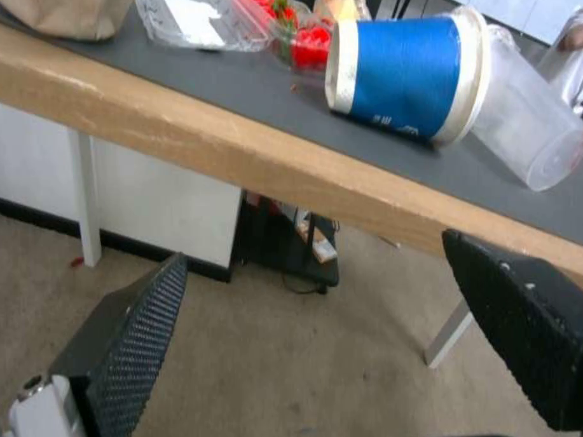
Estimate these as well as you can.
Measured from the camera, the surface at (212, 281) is 1.068 m away.
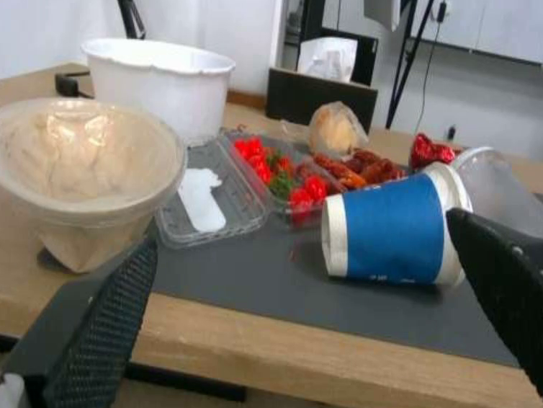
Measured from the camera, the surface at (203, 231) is 0.320 m away.
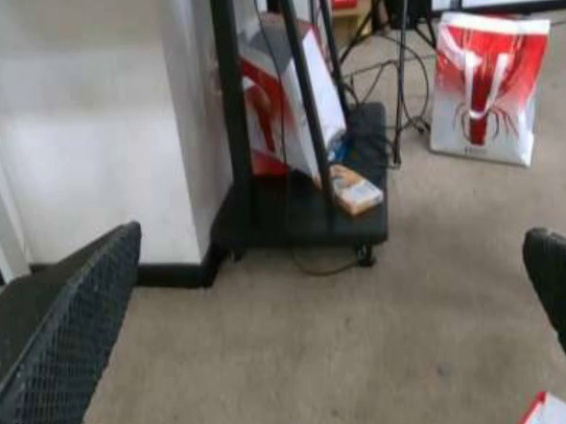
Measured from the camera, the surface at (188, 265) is 1.062 m away.
